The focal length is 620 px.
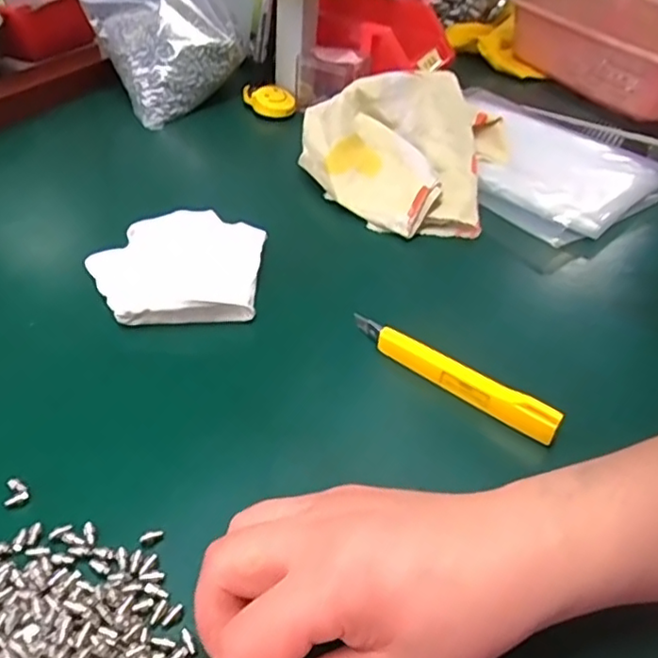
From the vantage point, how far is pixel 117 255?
1.380ft

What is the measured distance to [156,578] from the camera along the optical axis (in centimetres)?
26.4

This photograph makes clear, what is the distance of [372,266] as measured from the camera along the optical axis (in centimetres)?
49.1

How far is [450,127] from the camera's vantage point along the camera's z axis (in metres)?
0.518

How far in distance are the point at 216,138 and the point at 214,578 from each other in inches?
20.05

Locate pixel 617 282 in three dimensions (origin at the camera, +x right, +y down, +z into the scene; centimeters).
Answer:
(21.1, -3.4, 45.4)

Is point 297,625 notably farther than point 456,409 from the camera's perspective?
No

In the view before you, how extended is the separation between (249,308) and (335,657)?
8.76 inches

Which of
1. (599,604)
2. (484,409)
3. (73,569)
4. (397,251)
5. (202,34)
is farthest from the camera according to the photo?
(202,34)

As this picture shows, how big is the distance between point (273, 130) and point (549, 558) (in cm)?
51.1

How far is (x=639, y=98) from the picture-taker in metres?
0.683

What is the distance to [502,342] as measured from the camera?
18.03 inches

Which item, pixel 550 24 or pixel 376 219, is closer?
pixel 376 219

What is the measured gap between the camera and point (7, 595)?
0.832ft

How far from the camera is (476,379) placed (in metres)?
0.352

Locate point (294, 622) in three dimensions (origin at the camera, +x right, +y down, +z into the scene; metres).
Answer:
(-0.011, 0.093, 0.198)

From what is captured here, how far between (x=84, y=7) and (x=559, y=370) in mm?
559

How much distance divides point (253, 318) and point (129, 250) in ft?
0.336

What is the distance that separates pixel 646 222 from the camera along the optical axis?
0.520 metres

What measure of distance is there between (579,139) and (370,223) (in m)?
0.250

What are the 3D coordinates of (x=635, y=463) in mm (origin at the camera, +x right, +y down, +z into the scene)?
(130, 57, 262)

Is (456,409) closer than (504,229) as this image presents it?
Yes

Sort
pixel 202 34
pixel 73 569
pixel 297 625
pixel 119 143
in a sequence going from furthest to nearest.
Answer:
pixel 119 143 > pixel 202 34 > pixel 73 569 > pixel 297 625
